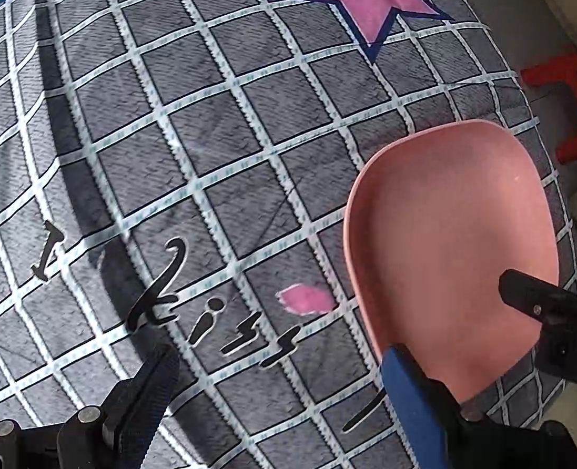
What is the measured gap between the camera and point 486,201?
8.13 inches

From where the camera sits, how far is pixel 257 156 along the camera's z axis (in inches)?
6.98

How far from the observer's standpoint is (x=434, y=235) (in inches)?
7.78

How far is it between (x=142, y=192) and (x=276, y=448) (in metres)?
0.175

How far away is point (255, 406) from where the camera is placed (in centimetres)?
17.2

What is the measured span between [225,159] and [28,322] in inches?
6.23

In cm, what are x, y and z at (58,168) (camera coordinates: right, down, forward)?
(-13.5, -4.2, 15.5)

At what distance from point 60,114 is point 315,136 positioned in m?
0.159

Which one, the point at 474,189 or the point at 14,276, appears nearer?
the point at 14,276

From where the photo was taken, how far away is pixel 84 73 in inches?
6.20

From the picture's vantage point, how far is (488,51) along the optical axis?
0.716 feet

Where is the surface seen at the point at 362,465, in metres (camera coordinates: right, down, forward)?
(0.055, 0.164, 0.186)

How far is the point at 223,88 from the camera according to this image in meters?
0.174

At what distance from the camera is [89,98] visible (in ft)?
0.520

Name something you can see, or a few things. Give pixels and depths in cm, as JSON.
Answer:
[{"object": "grey checked cloth", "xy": [182, 115], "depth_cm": 16.9}]

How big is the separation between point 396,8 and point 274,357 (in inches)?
10.58
